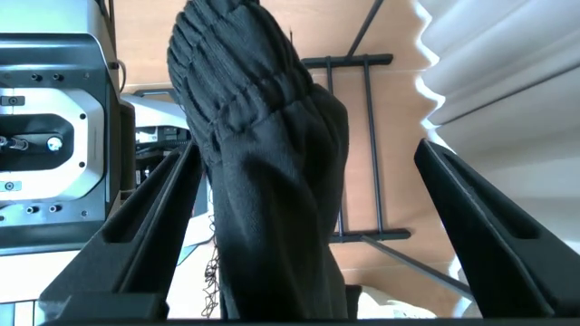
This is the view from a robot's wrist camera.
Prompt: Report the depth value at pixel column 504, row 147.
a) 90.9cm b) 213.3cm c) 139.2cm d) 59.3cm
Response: a

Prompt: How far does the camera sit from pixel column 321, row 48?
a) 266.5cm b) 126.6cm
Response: b

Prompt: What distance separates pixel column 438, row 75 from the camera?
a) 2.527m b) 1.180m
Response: b

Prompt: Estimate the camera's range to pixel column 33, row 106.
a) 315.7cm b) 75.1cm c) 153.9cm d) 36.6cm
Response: d

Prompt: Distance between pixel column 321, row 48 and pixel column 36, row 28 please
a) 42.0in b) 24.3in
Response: a

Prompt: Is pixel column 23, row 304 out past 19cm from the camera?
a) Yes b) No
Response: a

